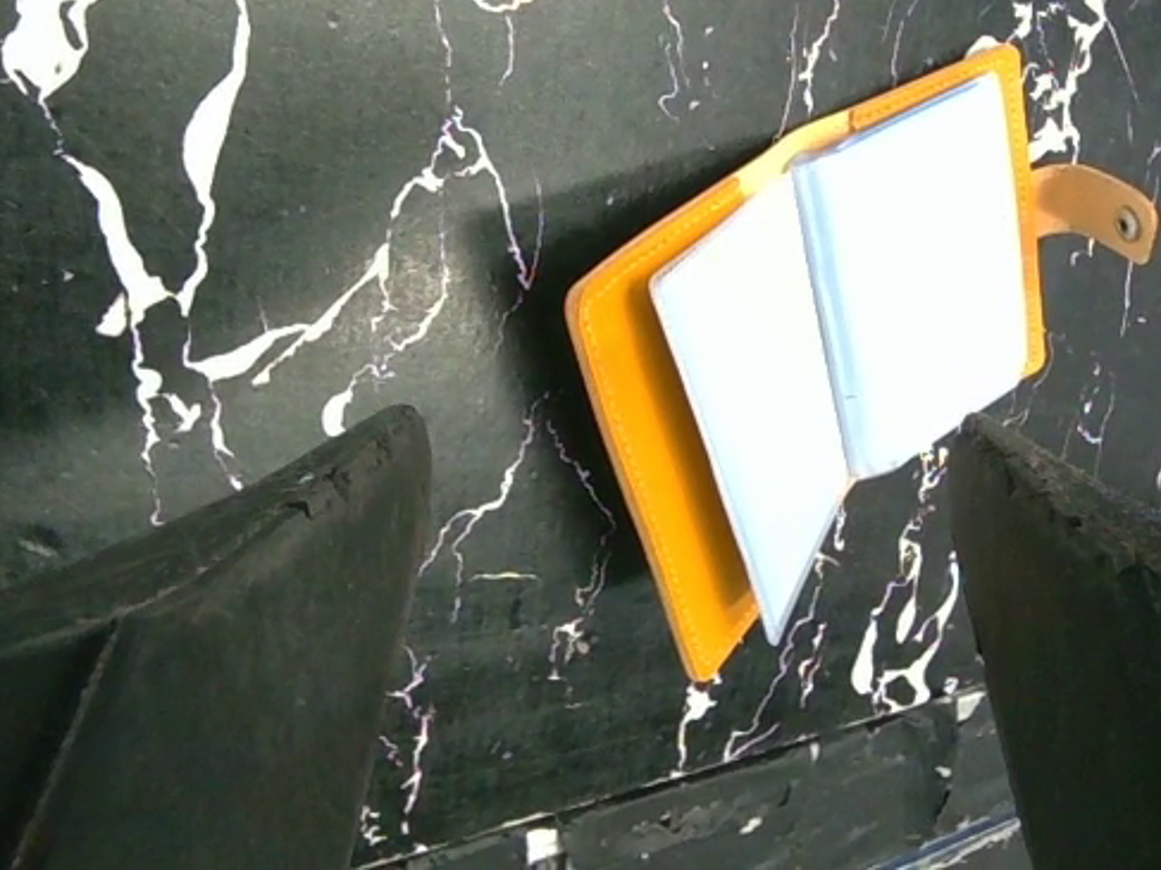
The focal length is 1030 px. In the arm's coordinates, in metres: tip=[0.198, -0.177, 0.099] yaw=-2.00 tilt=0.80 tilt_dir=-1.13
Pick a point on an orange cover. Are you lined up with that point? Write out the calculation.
Orange cover: pixel (611, 315)
Where the gripper would land if lowered vertically: (465, 294)
Error right in the picture ≈ 0.016 m
Error up in the picture ≈ 0.001 m
Picture right, in the arm's axes = (cos(yaw), sin(yaw)) = (cos(-2.00), sin(-2.00)) = (-0.416, -0.909)
Picture up, in the arm's axes = (-sin(yaw), cos(yaw)) = (0.909, -0.416)
Move = error right * picture right + error up * picture up = 0.016 * (-0.416, -0.909) + 0.001 * (0.909, -0.416) = (-0.006, -0.015) m
New position = tip + move = (0.198, -0.177) + (-0.006, -0.015) = (0.192, -0.192) m
Length of the move = sqrt((-0.006)^2 + (-0.015)^2) = 0.016 m
Lined up (within 0.02 m)? 0.016 < 0.02, so yes
